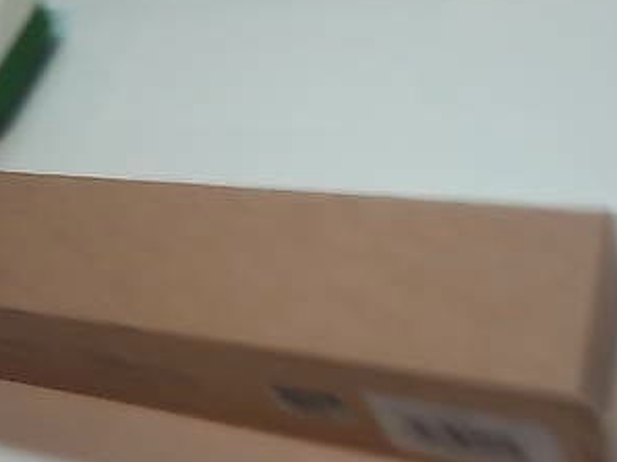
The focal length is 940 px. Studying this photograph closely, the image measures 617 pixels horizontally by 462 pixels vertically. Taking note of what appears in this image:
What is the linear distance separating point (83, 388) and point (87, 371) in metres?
0.020

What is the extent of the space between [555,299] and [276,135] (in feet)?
0.693

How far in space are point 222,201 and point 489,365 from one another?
12.3 cm

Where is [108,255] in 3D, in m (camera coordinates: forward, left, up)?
(0.347, 0.074, -0.009)

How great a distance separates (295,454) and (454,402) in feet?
0.290

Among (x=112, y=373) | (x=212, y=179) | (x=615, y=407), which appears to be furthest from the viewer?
(x=212, y=179)

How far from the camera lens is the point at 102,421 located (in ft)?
1.271

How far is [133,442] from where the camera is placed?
0.375m

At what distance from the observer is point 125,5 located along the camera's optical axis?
566mm

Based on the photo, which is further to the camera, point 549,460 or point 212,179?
point 212,179

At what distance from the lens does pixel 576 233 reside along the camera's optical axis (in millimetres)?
285

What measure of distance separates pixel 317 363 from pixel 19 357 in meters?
0.153

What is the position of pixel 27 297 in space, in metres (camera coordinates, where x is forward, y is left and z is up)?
(0.348, 0.104, -0.025)

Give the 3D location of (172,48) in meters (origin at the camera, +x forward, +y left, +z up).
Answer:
(0.524, 0.075, 0.101)

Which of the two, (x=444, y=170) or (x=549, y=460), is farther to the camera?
(x=444, y=170)

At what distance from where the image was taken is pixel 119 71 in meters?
0.529

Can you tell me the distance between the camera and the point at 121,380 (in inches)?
14.48

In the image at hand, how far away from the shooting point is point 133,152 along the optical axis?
1.584ft

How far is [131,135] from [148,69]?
50mm

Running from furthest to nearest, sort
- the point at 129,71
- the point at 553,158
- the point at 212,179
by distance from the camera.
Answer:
the point at 129,71 > the point at 212,179 > the point at 553,158

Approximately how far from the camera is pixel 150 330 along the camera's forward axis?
1.050 ft

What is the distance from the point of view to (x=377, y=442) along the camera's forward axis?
1.072ft

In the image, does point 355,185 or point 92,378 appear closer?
point 92,378
